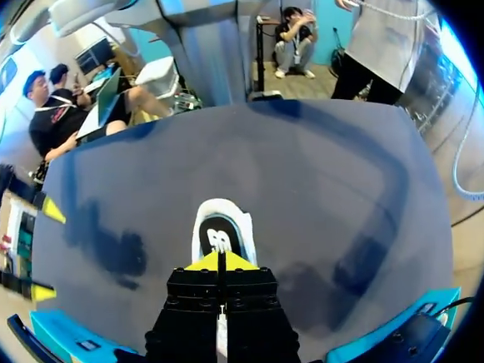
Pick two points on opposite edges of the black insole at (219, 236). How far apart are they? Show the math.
Real size ≈ 5.8 cm
Edges: (199, 236), (239, 236)
Size in pixels = 239 - 199 = 40 px
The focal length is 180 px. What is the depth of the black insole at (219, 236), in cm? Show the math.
Depth = focal length · real size / size in pixels = 180 · 5.8 / 40 = 26.1 cm
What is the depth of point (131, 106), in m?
1.092
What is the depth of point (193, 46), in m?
0.523
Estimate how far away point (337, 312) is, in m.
0.214
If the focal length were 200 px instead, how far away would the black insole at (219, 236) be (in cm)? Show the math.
Depth = focal length · real size / size in pixels = 200 · 5.8 / 40 = 29.0 cm
